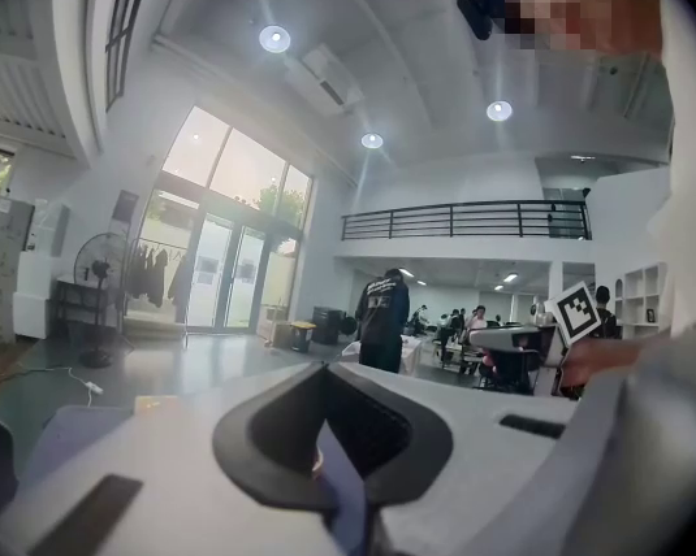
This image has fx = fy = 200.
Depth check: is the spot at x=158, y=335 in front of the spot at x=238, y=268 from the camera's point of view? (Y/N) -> Y
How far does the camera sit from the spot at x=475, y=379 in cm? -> 329
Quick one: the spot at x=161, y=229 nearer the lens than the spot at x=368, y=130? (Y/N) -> Y
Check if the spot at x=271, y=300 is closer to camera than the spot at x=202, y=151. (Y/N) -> N
